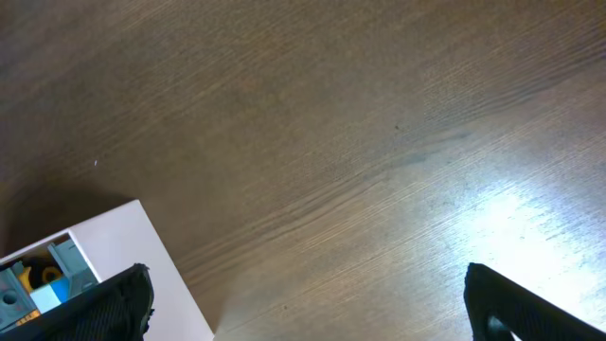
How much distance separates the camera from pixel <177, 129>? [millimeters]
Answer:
331 mm
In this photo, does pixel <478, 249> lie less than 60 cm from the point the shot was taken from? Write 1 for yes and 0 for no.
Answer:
1
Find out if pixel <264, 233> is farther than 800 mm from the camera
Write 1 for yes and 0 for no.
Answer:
0
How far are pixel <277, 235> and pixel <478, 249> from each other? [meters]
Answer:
0.227 m
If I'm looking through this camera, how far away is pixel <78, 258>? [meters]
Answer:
0.280 m
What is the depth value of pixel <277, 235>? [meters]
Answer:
0.345 m
